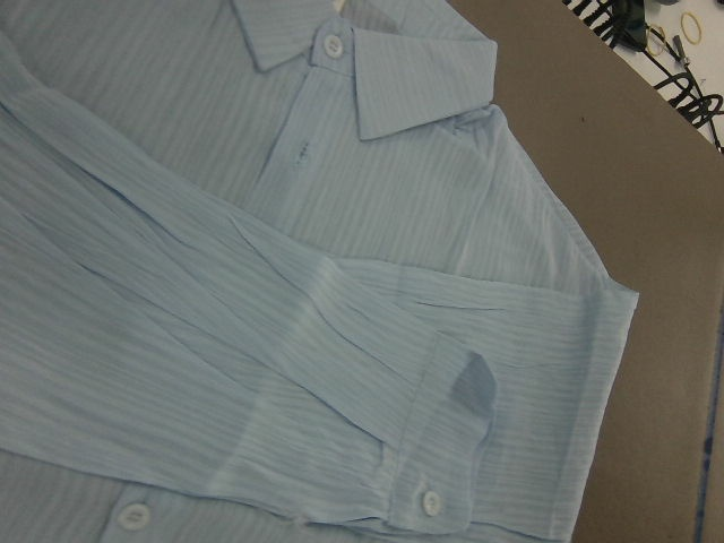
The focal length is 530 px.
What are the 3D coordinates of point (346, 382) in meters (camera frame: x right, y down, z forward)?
(-0.008, 0.057, 0.278)

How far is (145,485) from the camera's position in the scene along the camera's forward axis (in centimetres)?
22.5

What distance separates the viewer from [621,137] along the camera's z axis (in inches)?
16.63

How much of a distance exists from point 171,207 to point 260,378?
9.1 cm

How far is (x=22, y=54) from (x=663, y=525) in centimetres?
49.5

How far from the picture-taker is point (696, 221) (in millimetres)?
462

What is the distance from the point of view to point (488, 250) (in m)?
0.339

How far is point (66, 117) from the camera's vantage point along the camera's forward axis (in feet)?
0.747

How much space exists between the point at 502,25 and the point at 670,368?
295 millimetres

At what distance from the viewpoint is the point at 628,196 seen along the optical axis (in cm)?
41.8

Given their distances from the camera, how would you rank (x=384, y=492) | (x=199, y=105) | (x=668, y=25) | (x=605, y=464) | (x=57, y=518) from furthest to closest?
(x=668, y=25) > (x=605, y=464) > (x=384, y=492) > (x=199, y=105) > (x=57, y=518)

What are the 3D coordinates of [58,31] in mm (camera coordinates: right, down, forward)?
(-133, -107, 230)

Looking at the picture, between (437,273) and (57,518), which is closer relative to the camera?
(57,518)

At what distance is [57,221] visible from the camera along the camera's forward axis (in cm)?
22.1

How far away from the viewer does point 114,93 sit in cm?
23.8

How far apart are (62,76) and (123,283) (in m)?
0.094

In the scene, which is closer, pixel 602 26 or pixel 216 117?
pixel 216 117
